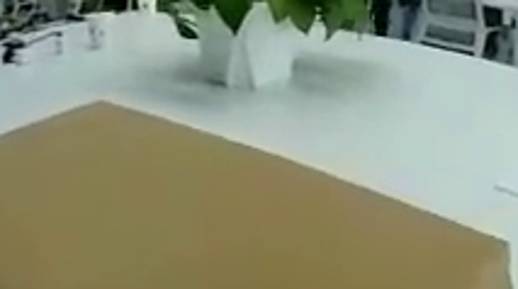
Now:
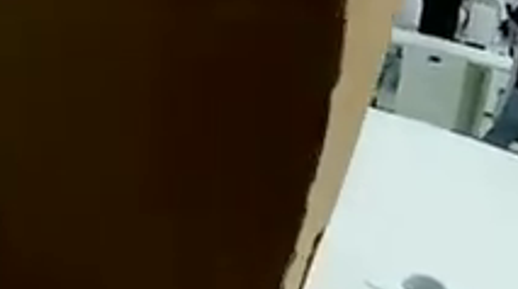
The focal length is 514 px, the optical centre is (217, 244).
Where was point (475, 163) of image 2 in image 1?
out of view
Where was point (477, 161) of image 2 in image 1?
out of view
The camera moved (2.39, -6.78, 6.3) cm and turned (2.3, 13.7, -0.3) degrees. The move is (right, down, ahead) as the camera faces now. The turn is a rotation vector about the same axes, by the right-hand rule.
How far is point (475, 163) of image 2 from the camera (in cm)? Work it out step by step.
Same point in image 1: out of view, so can't triangulate
Estimated depth: about 72.9 cm
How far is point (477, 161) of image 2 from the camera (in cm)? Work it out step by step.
Same point in image 1: out of view, so can't triangulate
Estimated depth: about 74.9 cm
